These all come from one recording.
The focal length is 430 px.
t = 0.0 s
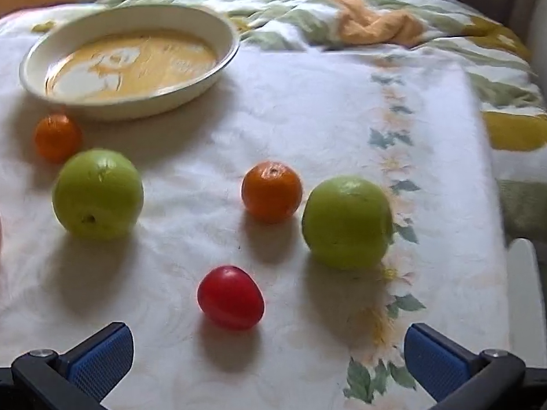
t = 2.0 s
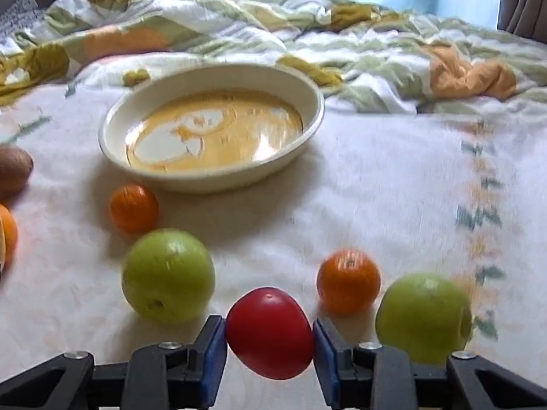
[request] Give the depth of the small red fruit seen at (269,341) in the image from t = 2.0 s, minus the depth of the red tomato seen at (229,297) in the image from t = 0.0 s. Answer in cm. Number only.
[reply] -7.7
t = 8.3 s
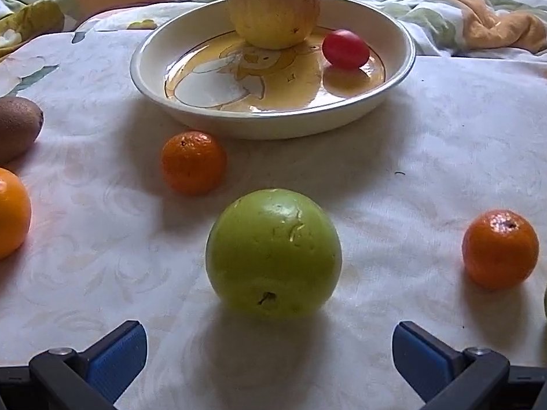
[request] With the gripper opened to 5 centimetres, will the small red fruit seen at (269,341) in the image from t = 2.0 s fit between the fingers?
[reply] Yes.
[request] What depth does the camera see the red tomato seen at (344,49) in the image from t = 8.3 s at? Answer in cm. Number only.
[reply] 28.3
